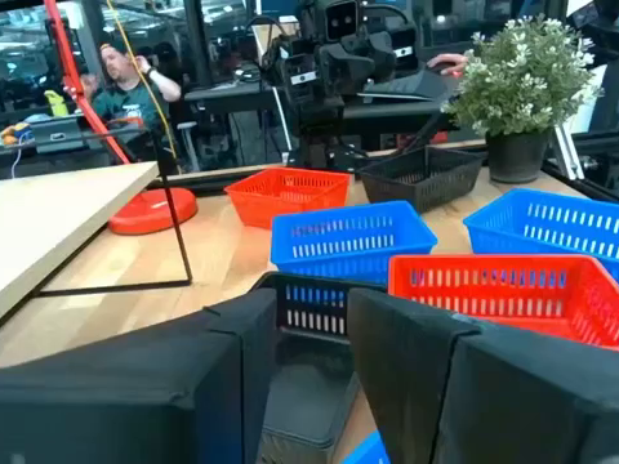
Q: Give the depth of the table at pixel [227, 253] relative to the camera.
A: 56.6 centimeters
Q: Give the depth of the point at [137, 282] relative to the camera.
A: 51.5 centimeters
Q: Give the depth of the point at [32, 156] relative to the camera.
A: 192.3 centimeters
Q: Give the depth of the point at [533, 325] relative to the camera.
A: 36.8 centimeters
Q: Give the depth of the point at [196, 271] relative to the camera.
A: 52.9 centimeters
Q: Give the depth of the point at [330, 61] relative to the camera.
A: 52.3 centimeters
